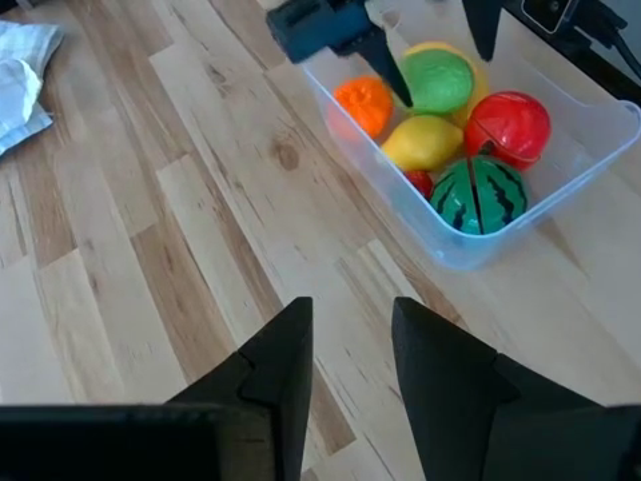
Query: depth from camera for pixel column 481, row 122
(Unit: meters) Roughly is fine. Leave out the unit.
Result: 0.30
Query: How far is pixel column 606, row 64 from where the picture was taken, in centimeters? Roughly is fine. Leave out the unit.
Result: 36
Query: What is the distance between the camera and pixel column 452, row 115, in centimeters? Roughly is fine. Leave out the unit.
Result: 33
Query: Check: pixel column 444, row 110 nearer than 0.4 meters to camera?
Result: Yes
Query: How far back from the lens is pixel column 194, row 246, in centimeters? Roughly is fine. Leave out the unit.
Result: 35
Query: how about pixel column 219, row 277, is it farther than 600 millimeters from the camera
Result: No
